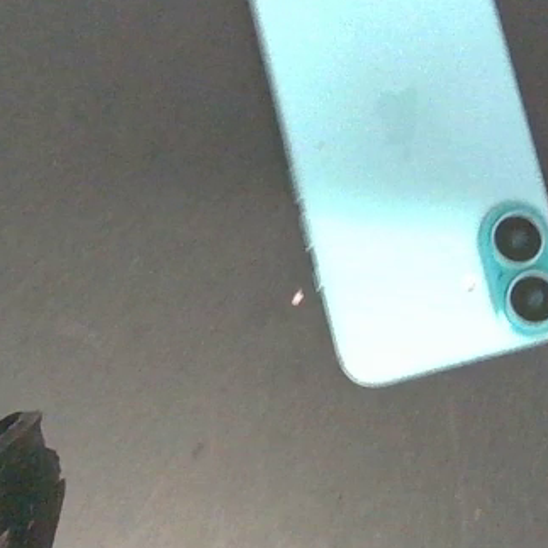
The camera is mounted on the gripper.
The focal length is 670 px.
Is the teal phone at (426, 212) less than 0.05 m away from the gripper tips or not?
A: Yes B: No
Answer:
B: No
